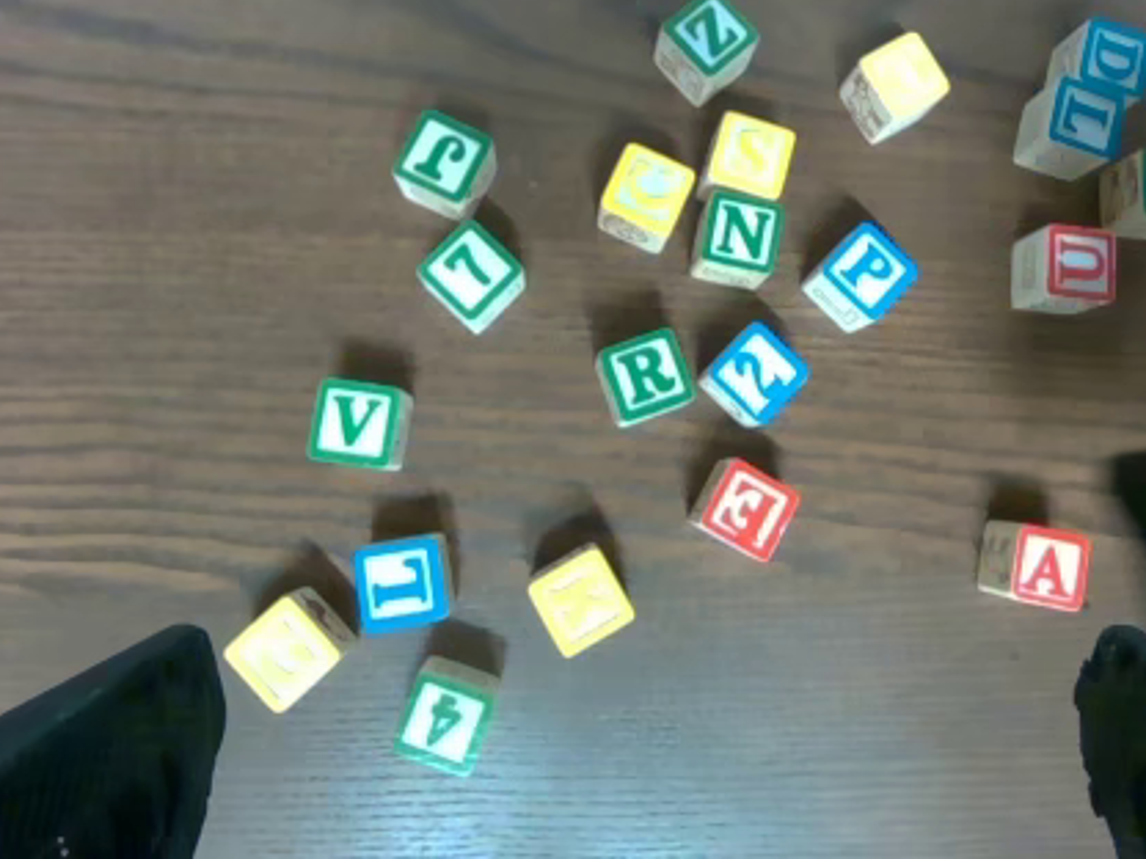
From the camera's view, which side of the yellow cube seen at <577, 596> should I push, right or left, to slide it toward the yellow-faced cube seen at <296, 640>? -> right
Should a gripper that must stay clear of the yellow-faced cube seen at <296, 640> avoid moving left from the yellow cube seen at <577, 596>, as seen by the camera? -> yes
